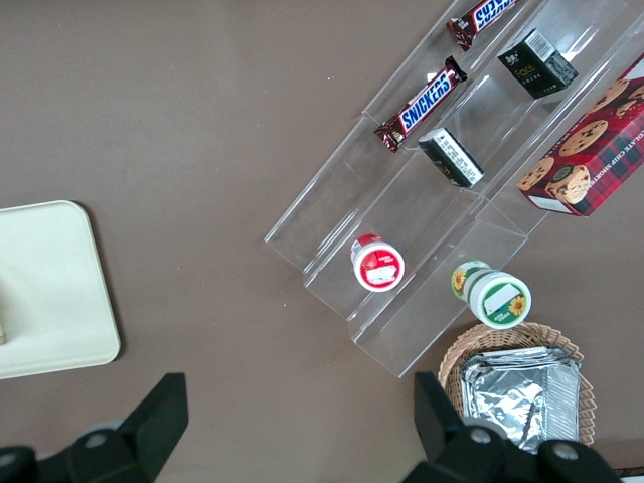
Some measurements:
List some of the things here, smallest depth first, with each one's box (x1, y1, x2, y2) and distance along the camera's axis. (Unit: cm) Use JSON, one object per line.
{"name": "white plastic jar", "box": [452, 261, 531, 329], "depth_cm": 37.5}
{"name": "white plastic jar", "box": [351, 233, 405, 292], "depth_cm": 39.8}
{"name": "chocolate candy bar", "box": [419, 128, 484, 188], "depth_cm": 42.1}
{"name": "chocolate candy bar", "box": [374, 56, 467, 152], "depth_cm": 50.3}
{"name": "clear plastic shelf", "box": [265, 0, 644, 376], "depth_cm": 59.8}
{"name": "round wicker basket", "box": [438, 322, 597, 446], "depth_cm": 63.4}

